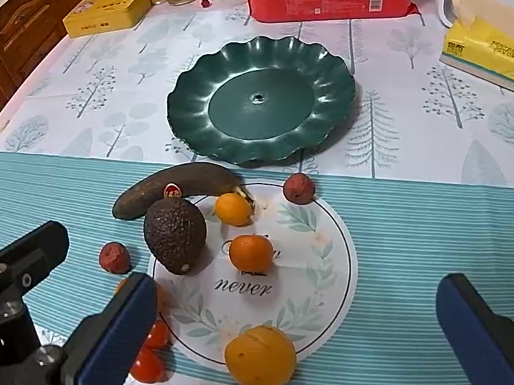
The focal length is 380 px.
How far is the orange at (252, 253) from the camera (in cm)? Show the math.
Physical size ≈ 4.0 cm
Opposite edges: (229, 253), (273, 253)
Apparent size = 273 - 229 = 44 px
Depth = focal length * physical size / apparent size = 380 * 4.0 / 44 = 34.5 cm
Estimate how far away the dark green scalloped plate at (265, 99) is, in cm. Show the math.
Physical size ≈ 24.3 cm
Opposite edges: (167, 107), (355, 91)
Apparent size = sqrt((355 - 167)^2 + (107 - 91)^2) = 189 px
Depth = focal length * physical size / apparent size = 380 * 24.3 / 189 = 48.9 cm
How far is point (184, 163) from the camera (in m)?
0.437
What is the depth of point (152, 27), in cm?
65.9
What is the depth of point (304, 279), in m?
0.339
